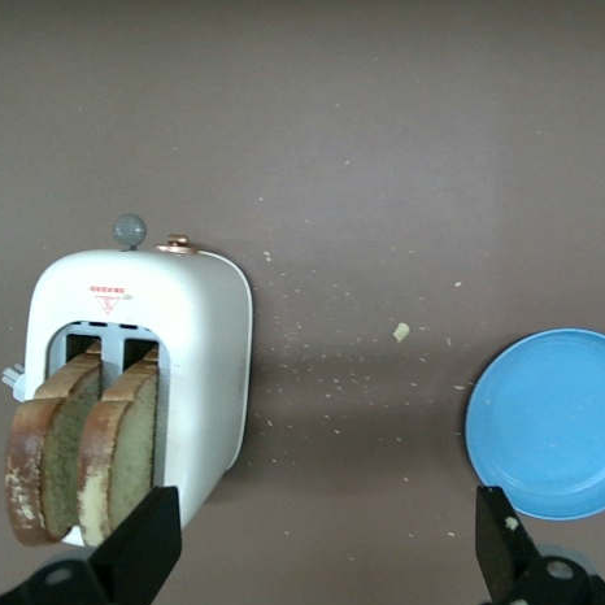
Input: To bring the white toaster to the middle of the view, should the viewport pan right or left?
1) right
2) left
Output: 2
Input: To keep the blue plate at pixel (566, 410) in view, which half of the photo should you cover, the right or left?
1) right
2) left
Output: 2
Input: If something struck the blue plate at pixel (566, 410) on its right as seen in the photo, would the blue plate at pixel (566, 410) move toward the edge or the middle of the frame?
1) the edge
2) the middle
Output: 2
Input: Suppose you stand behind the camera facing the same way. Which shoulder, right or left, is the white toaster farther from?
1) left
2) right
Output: 2
